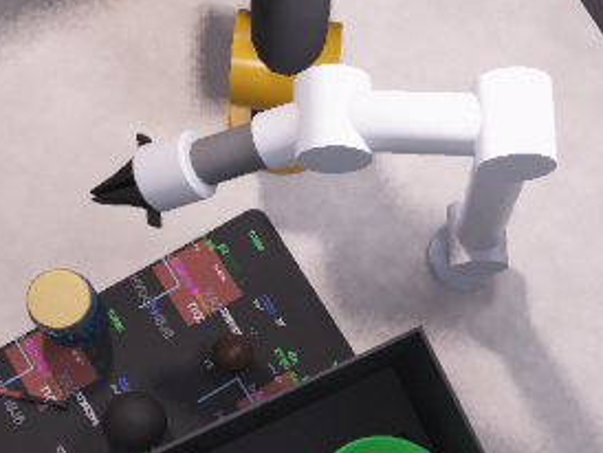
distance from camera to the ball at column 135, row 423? 1.113 m
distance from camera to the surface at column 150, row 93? 1.314 m
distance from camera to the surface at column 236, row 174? 0.958 m
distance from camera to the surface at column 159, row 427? 1.129 m
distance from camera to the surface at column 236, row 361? 1.168 m
